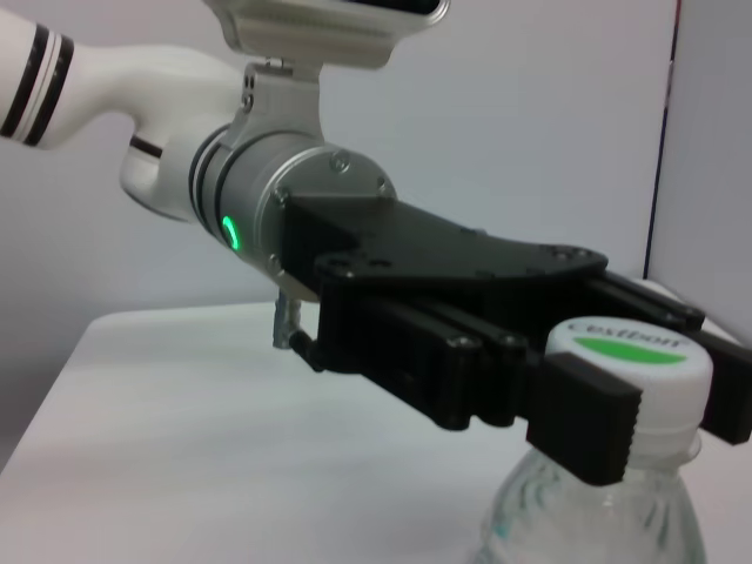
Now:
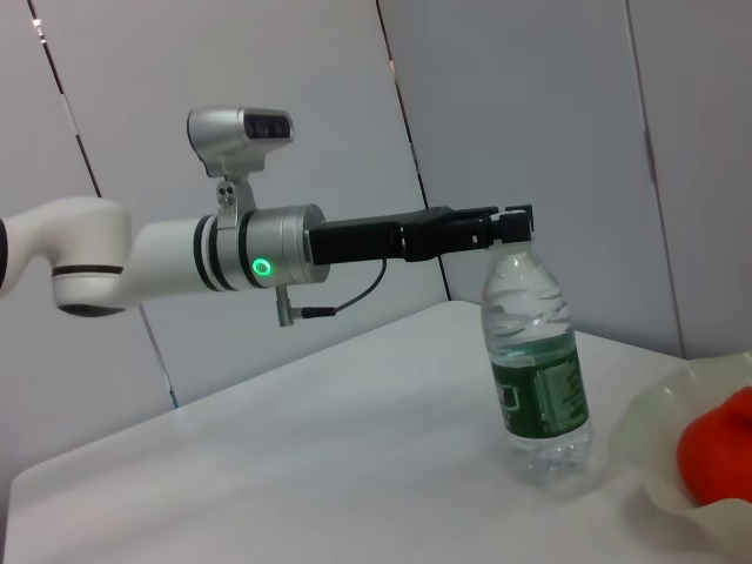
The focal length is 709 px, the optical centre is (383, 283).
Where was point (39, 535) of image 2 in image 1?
[77, 406]
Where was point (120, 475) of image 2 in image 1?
[191, 364]
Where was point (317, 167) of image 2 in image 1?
[536, 64]
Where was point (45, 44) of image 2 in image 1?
out of view
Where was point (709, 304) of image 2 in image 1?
out of view
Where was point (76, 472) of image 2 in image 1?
[153, 340]
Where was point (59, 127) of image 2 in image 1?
out of view
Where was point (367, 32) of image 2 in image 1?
out of view
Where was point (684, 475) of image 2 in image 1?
out of view
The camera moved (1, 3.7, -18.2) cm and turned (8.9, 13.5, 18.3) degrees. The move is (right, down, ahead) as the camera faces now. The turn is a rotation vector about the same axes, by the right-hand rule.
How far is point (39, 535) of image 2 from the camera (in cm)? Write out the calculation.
In image 1: (77, 406)
Lens distortion: small
Without the rotation = (77, 406) rotated by (-8.9, -13.5, -18.3) degrees = (-82, 689)
Parallax in y = 689 - 535 = 154 px
Pixels from centre = 689 - 283 = 406 px
Depth = (focal length × move down - pixels from centre × move ahead) / parallax = (709 × 3.7 - 406 × (-18.2)) / 154 = (2623.3 - (-7389.2)) / 154 = 10012.5 / 154 = 65.0 cm
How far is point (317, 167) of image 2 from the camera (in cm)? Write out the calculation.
In image 1: (536, 64)
Lens distortion: small
Without the rotation = (536, 64) rotated by (-8.9, -13.5, -18.3) degrees = (311, 172)
Parallax in x = 311 - 317 = -6 px, too small to triangulate
Depth by eye ≈ 92.8 cm
